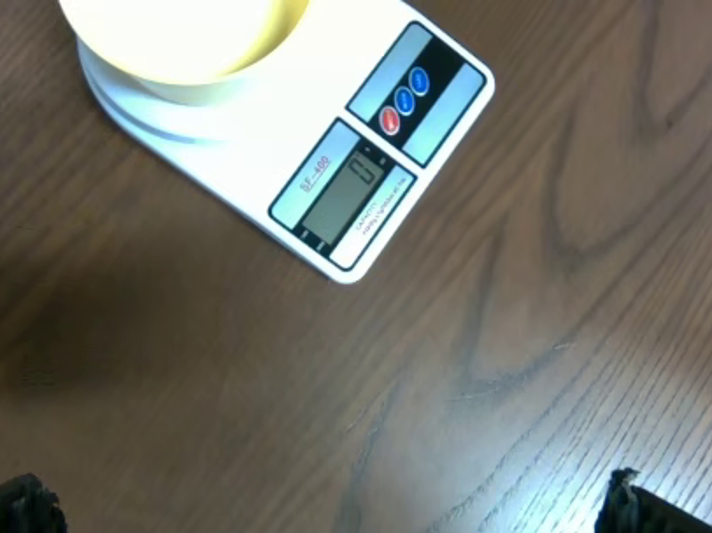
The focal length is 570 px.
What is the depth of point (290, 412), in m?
0.312
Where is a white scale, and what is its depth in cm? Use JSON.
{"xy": [321, 148], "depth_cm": 30.9}
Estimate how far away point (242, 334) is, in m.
0.316
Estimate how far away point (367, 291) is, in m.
0.321
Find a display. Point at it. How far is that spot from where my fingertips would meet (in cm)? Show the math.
Where the fingertips would meet: at (326, 517), depth ~ 9.5 cm
Display: at (356, 181), depth ~ 31.0 cm
Forward = object depth - fingertip depth = 31.0 - 9.5 = 21.5 cm
Right of the fingertips ~ 1.4 cm
Down from the fingertips ~ -10.7 cm
Distance = sqrt(forward**2 + right**2 + down**2) = sqrt(21.5**2 + 1.4**2 + (-10.7)**2) = 24.1 cm
